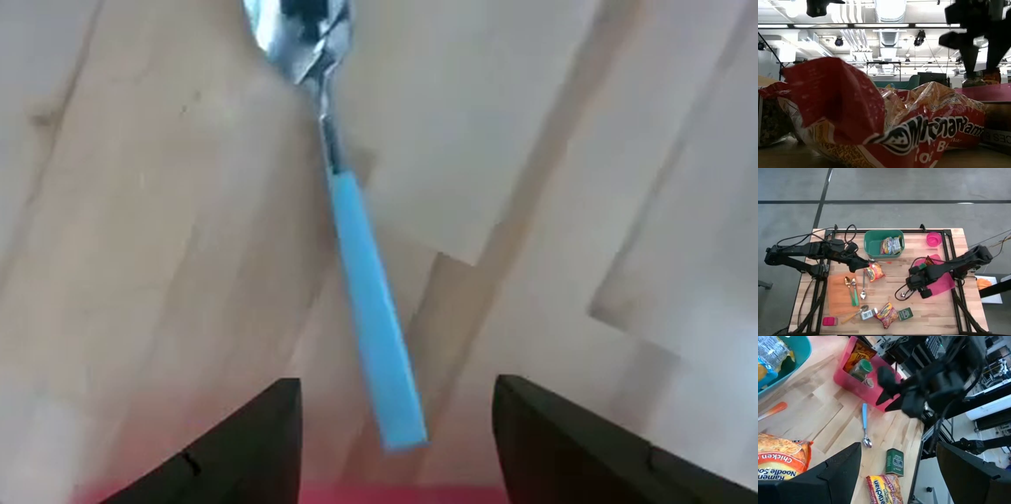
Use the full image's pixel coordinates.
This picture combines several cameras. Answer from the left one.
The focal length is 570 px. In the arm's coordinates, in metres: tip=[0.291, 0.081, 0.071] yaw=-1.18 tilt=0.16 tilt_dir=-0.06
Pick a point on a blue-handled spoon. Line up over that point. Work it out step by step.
Blue-handled spoon: at (359, 315)
Going straight down, the gripper lands at: (373, 320)
Gap right in the picture ≈ -0.004 m
Gap up in the picture ≈ 0.001 m
Picture right, in the arm's axes = (cos(yaw), sin(yaw)) = (cos(-1.18), sin(-1.18)) = (0.381, -0.925)
Picture up, in the arm's axes = (-sin(yaw), cos(yaw)) = (0.925, 0.381)
Move = gap right × picture right + gap up × picture up = -0.004 × (0.381, -0.925) + 0.001 × (0.925, 0.381) = (-0.001, 0.004) m
Target = tip + move = (0.291, 0.081) + (-0.001, 0.004) = (0.290, 0.085) m
Distance to move = √((-0.001)² + 0.004²) = 0.004 m
Lined up before the move (within 0.02 m)? 0.004 < 0.02, so yes
